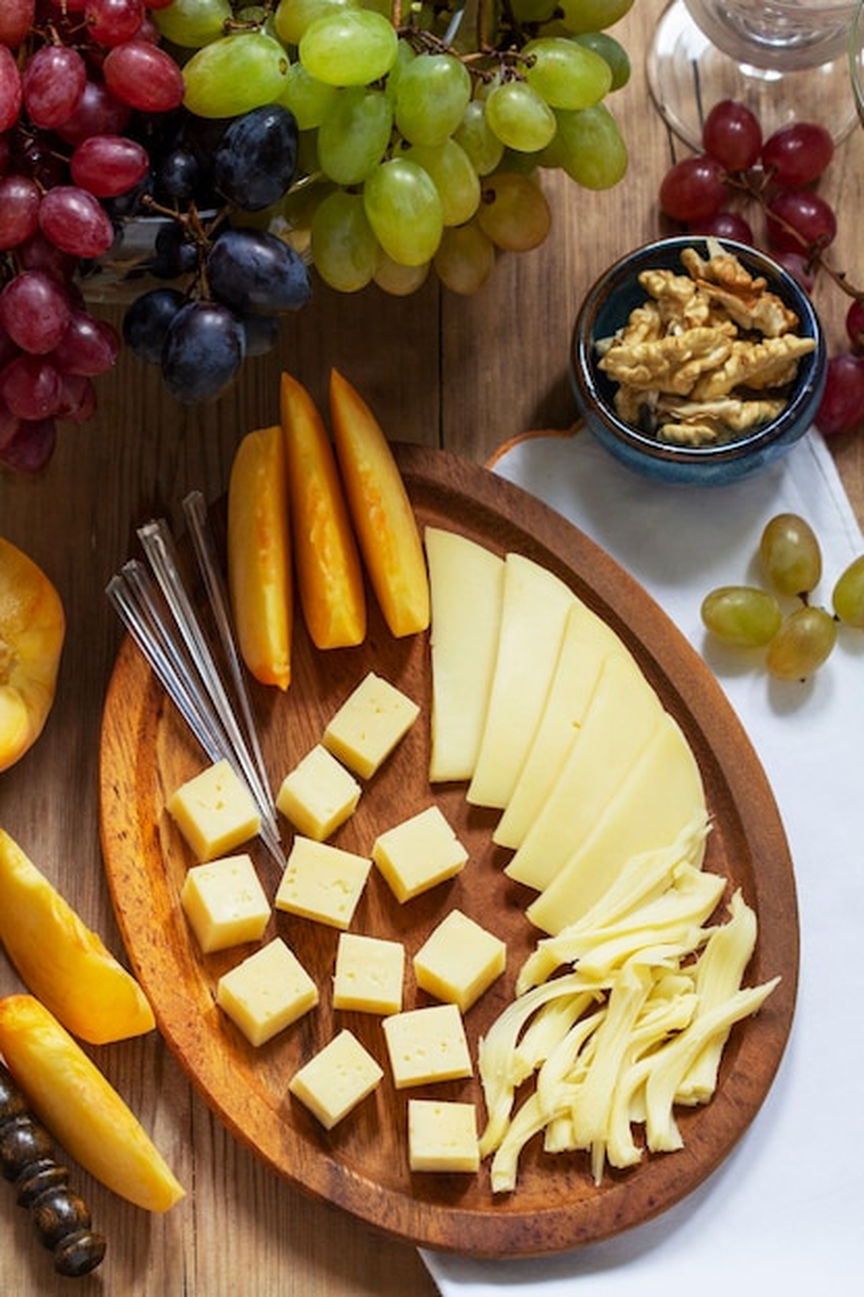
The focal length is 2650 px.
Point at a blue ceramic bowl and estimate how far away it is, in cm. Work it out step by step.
Position in the image: (645, 446)
Edge pixels: (583, 307), (796, 440)
Size in the image = √((796 - 583)² + (440 - 307)²) = 251 px
Actual size ≈ 9.4 cm
Depth = focal length · actual size / size in the image = 2650 · 9.4 / 251 = 99.2 cm
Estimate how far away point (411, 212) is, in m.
0.904
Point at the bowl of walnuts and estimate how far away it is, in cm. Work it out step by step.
Position in the image: (697, 361)
Edge pixels: (572, 340), (823, 382)
Size in the image = √((823 - 572)² + (382 - 340)²) = 254 px
Actual size ≈ 9.5 cm
Depth = focal length · actual size / size in the image = 2650 · 9.5 / 254 = 99.1 cm
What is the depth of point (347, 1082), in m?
0.928
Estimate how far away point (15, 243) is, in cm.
86.7
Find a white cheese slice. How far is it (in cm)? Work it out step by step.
Position in the image: (519, 676)
Edge pixels: (492, 804), (539, 564)
Size in the image = √((539 - 492)² + (804 - 564)²) = 245 px
Actual size ≈ 9.1 cm
Depth = focal length · actual size / size in the image = 2650 · 9.1 / 245 = 98.4 cm
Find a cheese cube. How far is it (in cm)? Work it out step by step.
Position in the image: (266, 991)
Edge pixels: (233, 1020), (299, 962)
Size in the image = √((299 - 233)² + (1020 - 962)²) = 88 px
Actual size ≈ 3.1 cm
Depth = focal length · actual size / size in the image = 2650 · 3.1 / 88 = 93.4 cm
